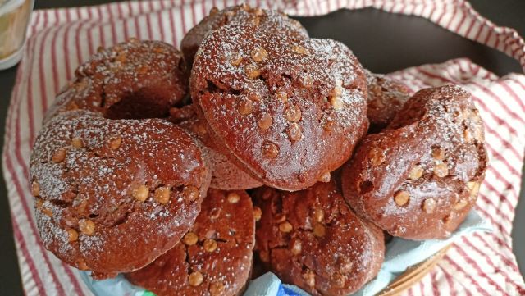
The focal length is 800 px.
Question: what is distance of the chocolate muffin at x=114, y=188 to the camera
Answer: about 14.3 inches

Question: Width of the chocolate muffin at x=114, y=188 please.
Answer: about 3.1 inches

